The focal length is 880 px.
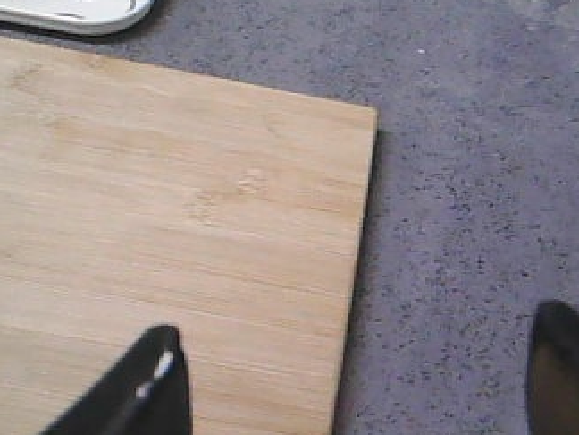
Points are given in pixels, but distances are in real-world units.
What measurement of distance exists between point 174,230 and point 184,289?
33 mm

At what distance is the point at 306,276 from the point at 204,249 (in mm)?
44

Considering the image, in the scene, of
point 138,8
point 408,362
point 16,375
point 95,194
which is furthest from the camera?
point 138,8

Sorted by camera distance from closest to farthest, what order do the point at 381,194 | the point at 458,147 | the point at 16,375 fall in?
the point at 16,375 < the point at 381,194 < the point at 458,147

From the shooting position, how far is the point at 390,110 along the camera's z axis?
482mm

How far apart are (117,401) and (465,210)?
348 millimetres

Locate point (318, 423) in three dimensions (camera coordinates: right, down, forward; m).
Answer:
(0.011, 0.071, 0.315)

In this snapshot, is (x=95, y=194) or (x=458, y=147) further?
(x=458, y=147)

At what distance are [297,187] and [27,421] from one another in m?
0.154

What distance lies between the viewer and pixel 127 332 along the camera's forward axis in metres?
0.335

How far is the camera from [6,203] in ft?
1.236

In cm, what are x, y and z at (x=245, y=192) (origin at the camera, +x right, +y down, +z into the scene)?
(-2.0, -1.1, 39.6)

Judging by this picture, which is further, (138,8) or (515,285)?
(138,8)

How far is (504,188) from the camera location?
44.2cm

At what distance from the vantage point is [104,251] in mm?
362

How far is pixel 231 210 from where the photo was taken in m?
0.387

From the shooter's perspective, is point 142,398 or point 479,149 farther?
point 479,149

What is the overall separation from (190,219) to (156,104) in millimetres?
81

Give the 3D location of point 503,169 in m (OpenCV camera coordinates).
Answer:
(0.112, -0.025, 0.454)

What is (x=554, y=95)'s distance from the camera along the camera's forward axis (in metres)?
0.510

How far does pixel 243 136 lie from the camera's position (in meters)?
0.423

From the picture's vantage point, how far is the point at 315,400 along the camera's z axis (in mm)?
322

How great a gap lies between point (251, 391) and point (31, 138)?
16.6 centimetres
